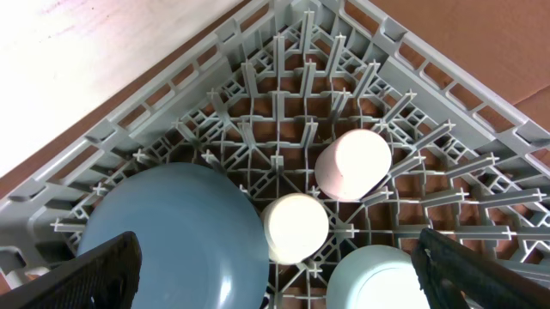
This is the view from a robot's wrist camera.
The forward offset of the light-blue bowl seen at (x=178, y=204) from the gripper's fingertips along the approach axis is 13.5 centimetres.
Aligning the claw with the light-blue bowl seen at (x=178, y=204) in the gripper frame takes 8.5 centimetres left and 7.5 centimetres down.
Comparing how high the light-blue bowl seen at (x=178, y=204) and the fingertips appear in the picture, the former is higher.
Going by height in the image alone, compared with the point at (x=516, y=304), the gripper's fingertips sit higher.
